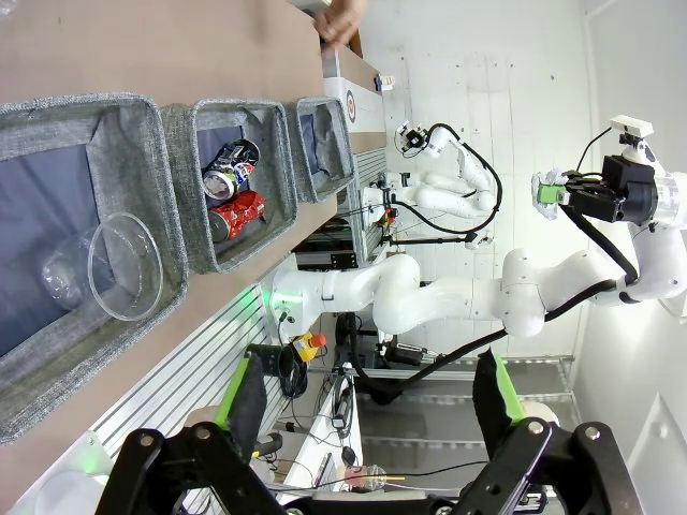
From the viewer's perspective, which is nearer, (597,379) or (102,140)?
(102,140)

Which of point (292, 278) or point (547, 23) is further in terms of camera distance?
point (547, 23)

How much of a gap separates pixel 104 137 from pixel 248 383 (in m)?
0.361

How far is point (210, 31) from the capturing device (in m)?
0.533

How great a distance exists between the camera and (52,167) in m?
0.293

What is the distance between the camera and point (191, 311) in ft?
1.728

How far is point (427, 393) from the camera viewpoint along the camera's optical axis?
3.716 m

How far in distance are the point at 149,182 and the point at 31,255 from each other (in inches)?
5.77

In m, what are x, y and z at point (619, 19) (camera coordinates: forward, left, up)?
(2.142, -2.258, 2.012)

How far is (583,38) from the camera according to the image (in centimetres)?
285.8

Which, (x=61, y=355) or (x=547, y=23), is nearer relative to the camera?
(x=61, y=355)

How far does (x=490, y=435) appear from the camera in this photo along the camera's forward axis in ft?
0.359

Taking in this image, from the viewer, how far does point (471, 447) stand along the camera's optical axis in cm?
295.2

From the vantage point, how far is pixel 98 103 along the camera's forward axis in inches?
11.05

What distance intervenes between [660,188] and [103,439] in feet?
2.938

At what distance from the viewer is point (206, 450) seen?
89mm

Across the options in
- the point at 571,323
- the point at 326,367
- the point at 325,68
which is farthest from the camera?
the point at 571,323

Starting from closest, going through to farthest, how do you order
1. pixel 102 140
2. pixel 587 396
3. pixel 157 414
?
pixel 102 140 < pixel 157 414 < pixel 587 396

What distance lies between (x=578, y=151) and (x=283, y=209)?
143.23 inches

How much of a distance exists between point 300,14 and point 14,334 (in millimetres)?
964

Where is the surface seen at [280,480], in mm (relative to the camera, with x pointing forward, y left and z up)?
(886, 167, -555)

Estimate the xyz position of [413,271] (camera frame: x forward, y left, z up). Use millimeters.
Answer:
(1021, -181, -20)

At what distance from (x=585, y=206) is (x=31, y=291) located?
615 millimetres
